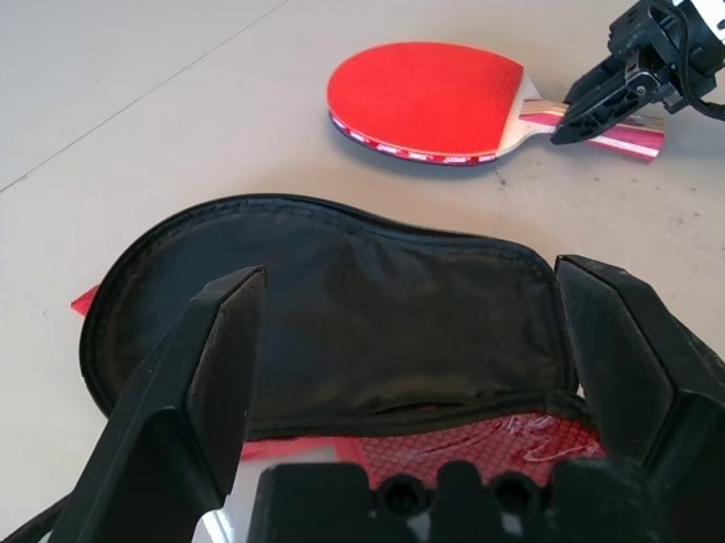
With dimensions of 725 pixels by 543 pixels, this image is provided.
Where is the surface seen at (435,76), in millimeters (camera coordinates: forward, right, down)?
(433, 63, -168)

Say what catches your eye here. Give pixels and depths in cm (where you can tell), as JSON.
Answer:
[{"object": "pale counter", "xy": [117, 93]}, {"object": "opened case", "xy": [386, 317]}, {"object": "ping-pong paddle", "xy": [428, 101], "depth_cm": 41.2}]

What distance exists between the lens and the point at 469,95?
16.27 inches

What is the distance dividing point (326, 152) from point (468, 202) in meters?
0.12

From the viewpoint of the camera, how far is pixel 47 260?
1.111 ft

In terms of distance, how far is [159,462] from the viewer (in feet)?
0.26

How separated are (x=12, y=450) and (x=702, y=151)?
48.4 centimetres

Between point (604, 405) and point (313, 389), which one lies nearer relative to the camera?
point (604, 405)

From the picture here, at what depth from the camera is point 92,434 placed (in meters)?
0.25

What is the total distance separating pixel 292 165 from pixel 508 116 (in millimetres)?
172

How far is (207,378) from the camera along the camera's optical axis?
88 millimetres

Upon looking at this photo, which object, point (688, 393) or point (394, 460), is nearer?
point (688, 393)

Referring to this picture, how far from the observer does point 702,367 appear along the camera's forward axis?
77 mm

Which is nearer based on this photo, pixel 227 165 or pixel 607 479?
pixel 607 479

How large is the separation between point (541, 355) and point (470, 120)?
20.9cm

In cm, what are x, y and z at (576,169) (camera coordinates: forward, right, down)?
(37.6, 16.1, -7.7)

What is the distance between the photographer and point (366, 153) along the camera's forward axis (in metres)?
0.40

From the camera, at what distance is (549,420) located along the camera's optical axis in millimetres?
231
